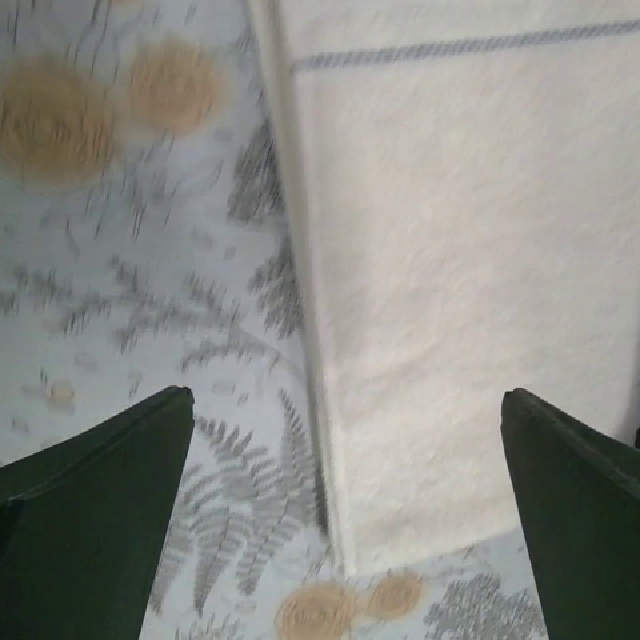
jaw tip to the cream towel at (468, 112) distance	5.5 in
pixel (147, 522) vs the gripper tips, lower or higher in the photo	lower
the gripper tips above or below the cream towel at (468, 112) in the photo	below
